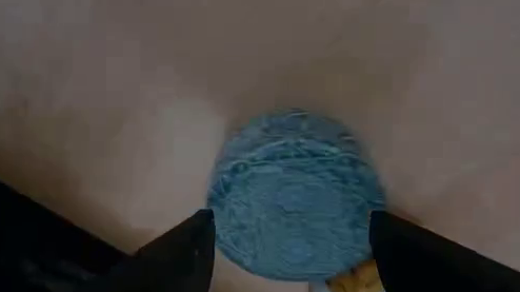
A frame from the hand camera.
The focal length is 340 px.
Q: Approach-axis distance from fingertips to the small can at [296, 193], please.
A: approx. 5 mm
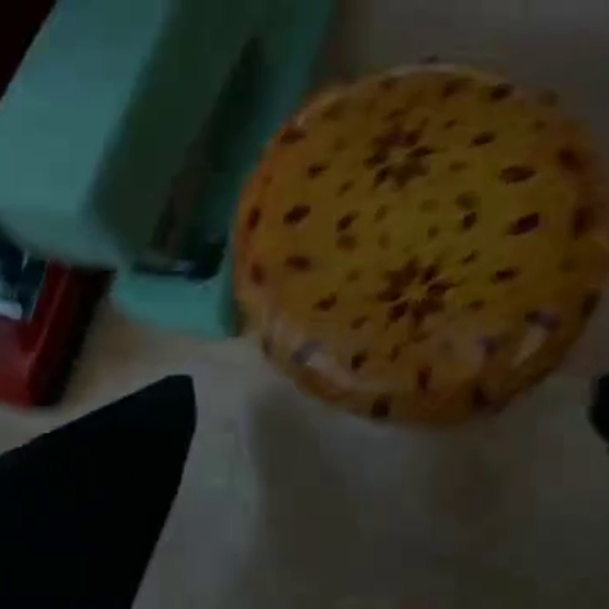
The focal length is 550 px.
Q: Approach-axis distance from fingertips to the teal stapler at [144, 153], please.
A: approx. 6 mm
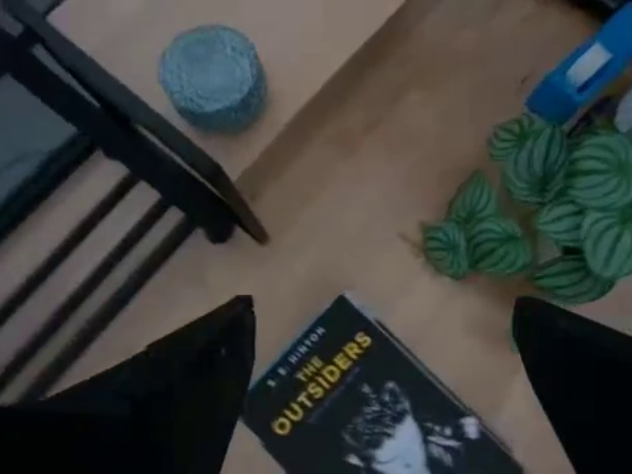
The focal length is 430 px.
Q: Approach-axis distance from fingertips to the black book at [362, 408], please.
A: approx. 198 mm
